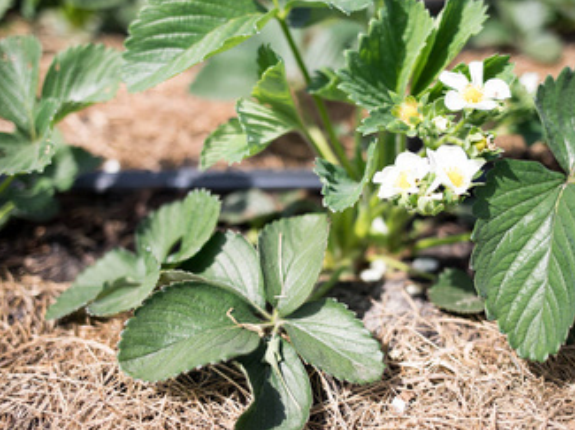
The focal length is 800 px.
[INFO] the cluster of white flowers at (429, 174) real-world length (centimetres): 4
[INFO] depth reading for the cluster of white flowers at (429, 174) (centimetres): 30
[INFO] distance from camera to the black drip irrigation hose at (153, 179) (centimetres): 44
